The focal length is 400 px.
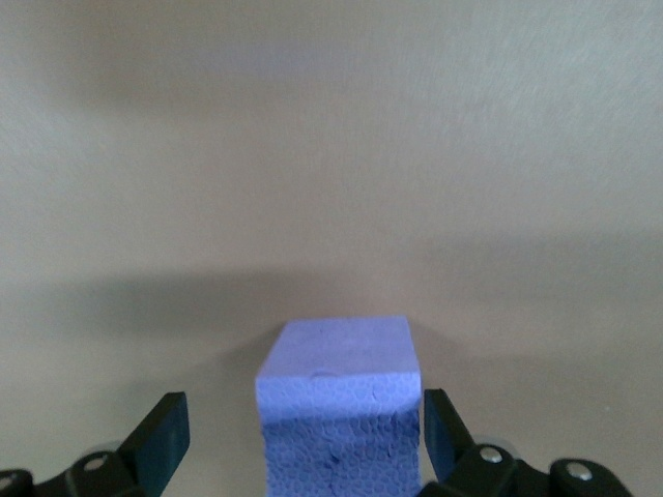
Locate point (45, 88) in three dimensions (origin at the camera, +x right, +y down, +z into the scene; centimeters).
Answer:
(-14.2, -7.9, 19.5)

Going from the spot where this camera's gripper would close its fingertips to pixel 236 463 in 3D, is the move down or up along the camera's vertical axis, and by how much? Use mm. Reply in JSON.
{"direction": "down", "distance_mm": 57}

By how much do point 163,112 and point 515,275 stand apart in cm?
18.5

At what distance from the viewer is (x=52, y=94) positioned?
195 mm

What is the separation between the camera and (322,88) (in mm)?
187

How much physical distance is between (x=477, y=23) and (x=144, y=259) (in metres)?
0.194

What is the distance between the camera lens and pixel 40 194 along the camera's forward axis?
0.669 ft

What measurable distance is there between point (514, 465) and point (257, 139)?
0.163 meters

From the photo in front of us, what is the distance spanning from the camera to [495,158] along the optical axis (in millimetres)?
185

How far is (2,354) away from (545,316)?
289 millimetres

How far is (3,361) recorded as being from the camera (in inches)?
8.75

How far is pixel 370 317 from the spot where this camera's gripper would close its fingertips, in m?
0.052

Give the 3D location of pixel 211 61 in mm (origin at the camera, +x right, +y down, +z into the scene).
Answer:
(-57, -88, 186)

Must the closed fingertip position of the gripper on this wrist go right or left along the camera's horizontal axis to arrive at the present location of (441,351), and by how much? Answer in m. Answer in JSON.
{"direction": "right", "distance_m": 0.064}

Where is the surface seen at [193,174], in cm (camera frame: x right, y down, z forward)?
(-6.9, -3.7, 19.5)

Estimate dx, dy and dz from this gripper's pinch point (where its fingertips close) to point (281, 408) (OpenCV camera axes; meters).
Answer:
(-0.008, -0.005, -0.025)

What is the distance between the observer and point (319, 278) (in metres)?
0.199

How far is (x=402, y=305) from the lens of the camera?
197mm

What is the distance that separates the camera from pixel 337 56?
184 mm

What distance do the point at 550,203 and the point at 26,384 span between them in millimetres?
293

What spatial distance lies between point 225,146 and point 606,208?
0.591 ft

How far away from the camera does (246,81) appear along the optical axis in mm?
187
